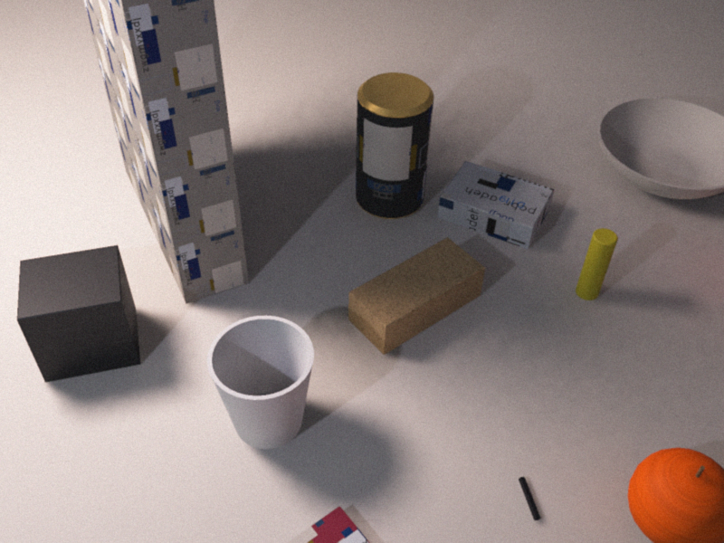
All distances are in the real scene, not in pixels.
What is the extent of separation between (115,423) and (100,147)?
0.344m

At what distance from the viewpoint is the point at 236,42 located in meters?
0.958

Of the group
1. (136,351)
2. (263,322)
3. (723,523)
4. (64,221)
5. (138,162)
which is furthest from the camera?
(64,221)

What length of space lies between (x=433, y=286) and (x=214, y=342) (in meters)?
0.188

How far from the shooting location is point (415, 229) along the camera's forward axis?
72.7 centimetres

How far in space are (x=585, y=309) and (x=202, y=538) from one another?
1.177 ft

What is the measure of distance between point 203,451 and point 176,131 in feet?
0.744

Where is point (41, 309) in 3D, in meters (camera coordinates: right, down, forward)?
(-0.227, 0.027, 0.551)

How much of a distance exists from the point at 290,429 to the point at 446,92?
0.485 m

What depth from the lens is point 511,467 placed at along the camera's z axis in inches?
21.84

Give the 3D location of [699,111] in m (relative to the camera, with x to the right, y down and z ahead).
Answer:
(0.349, -0.165, 0.808)

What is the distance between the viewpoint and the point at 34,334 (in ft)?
1.833

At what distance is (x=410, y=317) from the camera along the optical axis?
0.613m

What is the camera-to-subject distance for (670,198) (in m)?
0.765

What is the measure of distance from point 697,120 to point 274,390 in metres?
0.530

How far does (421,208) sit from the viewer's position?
0.748m

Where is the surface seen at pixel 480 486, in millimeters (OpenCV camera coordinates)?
(82, 150, 544)

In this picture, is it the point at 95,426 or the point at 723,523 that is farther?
the point at 95,426

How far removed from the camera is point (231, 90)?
0.884 metres

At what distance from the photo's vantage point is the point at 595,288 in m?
0.657

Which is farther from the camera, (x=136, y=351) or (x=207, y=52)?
(x=136, y=351)

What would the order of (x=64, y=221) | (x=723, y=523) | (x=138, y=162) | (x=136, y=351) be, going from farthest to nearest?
(x=64, y=221) → (x=138, y=162) → (x=136, y=351) → (x=723, y=523)

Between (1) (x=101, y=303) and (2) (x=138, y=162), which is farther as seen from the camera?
(2) (x=138, y=162)
